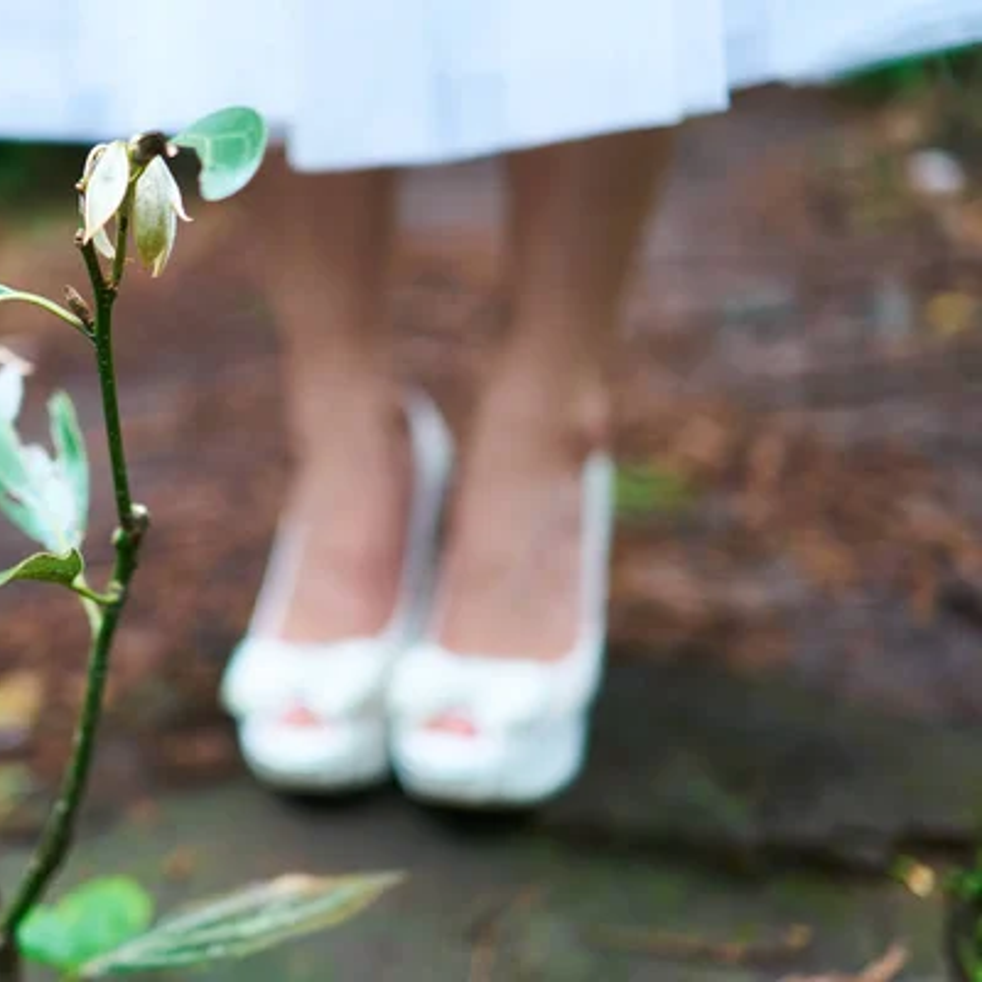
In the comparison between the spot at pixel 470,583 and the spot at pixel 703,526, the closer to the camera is the spot at pixel 470,583.
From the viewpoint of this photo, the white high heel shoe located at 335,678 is 33 inches away.
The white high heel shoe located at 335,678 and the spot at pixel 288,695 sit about 1 inch from each other.
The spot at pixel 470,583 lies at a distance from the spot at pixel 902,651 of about 9 inches.
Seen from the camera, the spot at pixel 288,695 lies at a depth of 33 inches.
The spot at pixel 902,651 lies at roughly 36 inches from the camera.
